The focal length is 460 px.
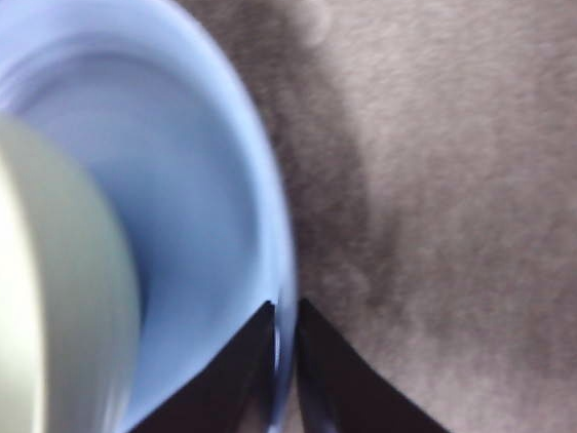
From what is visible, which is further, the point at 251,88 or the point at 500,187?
the point at 251,88

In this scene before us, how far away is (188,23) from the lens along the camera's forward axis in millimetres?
142

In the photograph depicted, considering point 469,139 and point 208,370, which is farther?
point 469,139

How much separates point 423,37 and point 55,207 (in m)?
0.11

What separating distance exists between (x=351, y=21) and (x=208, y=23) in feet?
0.16

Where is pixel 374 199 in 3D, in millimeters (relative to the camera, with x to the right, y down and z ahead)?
(24, -5, 129)

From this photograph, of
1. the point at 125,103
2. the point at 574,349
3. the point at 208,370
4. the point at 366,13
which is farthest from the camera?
the point at 125,103

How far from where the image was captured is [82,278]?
118mm

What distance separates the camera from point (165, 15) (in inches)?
5.62

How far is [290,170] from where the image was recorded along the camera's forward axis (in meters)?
0.14

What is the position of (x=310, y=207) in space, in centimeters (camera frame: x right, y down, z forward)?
(0.7, -0.3, 13.7)

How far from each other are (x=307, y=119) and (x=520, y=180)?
0.196 feet

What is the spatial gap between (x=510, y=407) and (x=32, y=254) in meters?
0.12

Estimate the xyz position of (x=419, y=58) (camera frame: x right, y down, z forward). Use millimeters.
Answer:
(35, -43, 125)

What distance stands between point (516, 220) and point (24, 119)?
0.18 metres

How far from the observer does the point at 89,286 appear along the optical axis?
119mm

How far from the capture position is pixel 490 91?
4.64 inches

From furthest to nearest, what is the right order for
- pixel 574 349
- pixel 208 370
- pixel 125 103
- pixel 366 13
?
pixel 125 103, pixel 366 13, pixel 574 349, pixel 208 370

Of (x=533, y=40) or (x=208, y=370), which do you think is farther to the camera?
(x=533, y=40)

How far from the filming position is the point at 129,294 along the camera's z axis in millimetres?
140

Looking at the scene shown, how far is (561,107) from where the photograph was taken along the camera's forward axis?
0.366 feet

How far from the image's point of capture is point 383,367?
0.13m
